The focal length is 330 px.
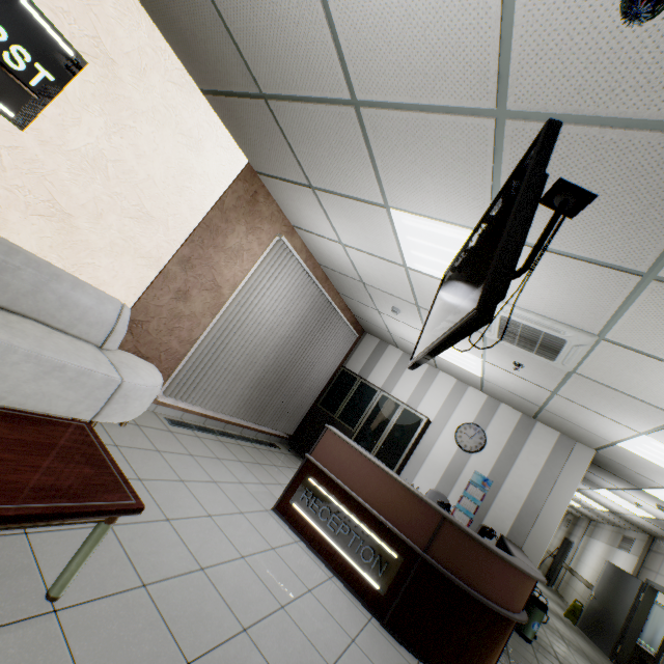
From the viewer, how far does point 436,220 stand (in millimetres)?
2914

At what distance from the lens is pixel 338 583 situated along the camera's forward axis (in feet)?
11.2

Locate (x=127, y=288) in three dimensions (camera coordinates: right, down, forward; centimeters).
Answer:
(-223, -47, 362)

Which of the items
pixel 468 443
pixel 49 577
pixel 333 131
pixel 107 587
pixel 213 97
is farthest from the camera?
pixel 468 443

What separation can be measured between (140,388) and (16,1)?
2.98 meters

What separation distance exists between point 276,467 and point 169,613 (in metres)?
3.81

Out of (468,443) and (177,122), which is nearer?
(177,122)

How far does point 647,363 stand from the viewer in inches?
113

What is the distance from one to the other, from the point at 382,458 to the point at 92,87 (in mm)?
6555

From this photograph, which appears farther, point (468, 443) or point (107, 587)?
point (468, 443)

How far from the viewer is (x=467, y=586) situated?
3.13 metres

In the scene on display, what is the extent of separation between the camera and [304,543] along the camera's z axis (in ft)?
12.1

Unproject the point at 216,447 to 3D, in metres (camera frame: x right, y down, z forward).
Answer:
(-1.65, 1.65, 4.75)

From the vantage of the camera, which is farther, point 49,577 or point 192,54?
point 192,54

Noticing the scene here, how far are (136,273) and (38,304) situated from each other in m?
0.96

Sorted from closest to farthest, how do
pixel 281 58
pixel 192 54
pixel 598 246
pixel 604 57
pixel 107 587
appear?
pixel 604 57 → pixel 107 587 → pixel 598 246 → pixel 281 58 → pixel 192 54

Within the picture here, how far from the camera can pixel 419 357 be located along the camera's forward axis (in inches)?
81.6

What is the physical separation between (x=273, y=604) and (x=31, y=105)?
4.18m

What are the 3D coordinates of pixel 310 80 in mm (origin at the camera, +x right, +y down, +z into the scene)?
(-152, -1792, 2365)

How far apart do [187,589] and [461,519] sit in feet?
17.8

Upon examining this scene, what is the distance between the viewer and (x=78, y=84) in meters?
2.67

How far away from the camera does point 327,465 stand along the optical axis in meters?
3.98

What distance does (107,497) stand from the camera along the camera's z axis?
1611mm
